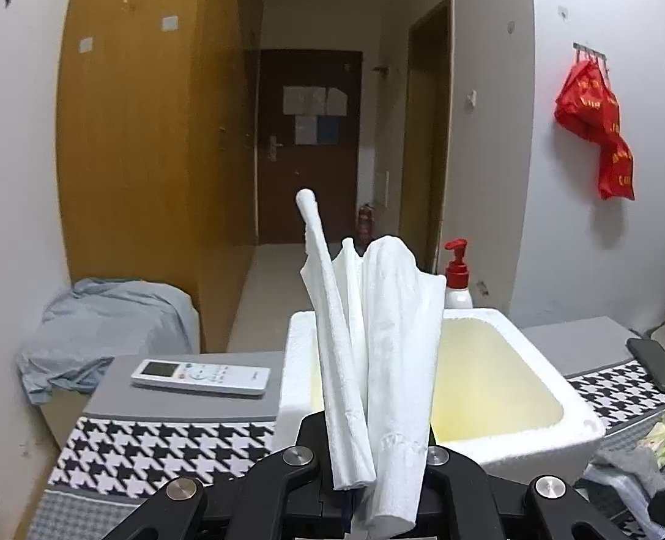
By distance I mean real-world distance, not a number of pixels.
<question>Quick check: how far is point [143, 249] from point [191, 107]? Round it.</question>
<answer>That's roughly 0.6 meters.</answer>
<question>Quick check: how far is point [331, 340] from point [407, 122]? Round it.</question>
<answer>That's roughly 2.9 meters.</answer>
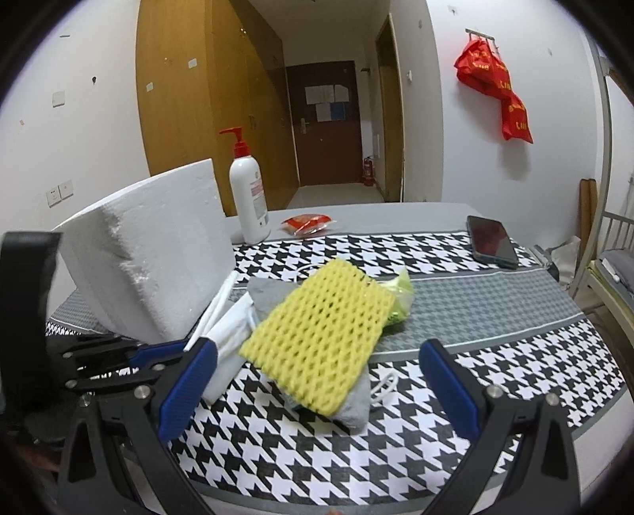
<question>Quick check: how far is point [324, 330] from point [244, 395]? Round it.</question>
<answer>That's roughly 0.1 meters.</answer>
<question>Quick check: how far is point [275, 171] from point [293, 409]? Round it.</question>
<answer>That's roughly 2.6 meters.</answer>
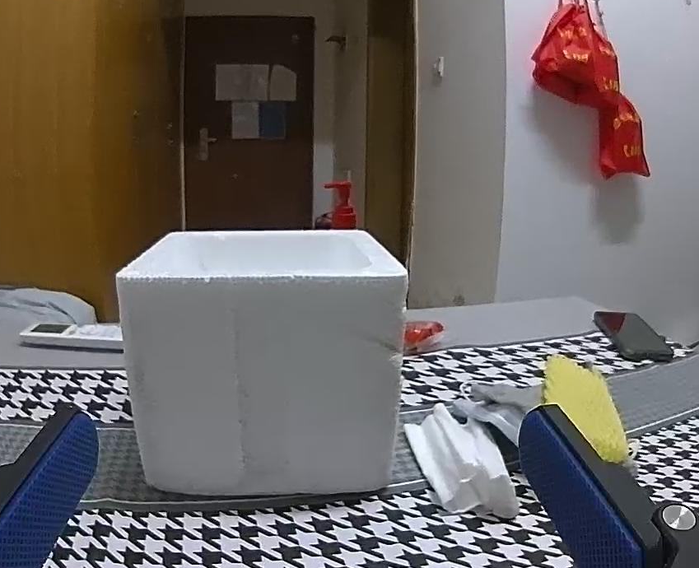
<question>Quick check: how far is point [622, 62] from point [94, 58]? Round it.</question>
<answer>That's roughly 1.8 meters.</answer>
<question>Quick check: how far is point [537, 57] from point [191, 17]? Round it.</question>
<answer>That's roughly 3.1 meters.</answer>
